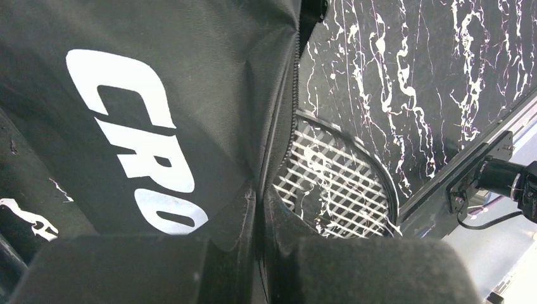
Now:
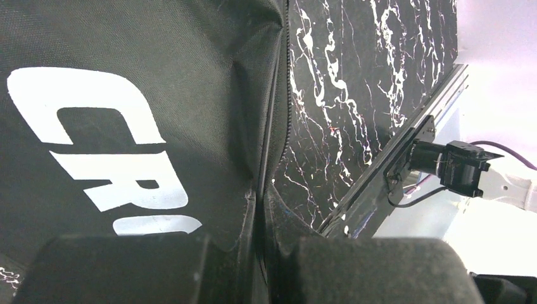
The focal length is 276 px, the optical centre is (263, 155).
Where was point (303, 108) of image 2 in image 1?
[368, 113]
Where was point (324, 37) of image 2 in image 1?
[397, 42]
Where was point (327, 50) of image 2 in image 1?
[399, 56]
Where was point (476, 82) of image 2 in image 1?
out of view
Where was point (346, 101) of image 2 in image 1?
[414, 108]
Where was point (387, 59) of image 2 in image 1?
[463, 67]
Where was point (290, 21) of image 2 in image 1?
[365, 25]
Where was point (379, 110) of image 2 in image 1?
[449, 121]
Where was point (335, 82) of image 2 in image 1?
[404, 88]
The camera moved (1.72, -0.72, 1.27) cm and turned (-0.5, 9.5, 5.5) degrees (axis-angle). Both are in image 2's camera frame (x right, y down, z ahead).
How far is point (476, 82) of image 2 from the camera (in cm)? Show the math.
In image 1: out of view, so can't triangulate
Depth: about 66.1 cm
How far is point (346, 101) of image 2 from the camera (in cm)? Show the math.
In image 1: (414, 108)
Lens distortion: small
Corrected for the turn = (414, 108) rotated by (0.5, -9.5, -5.5) degrees = (354, 98)
Shift in x = 354 - 346 = 8 px, too small to triangulate
Depth: about 40.5 cm
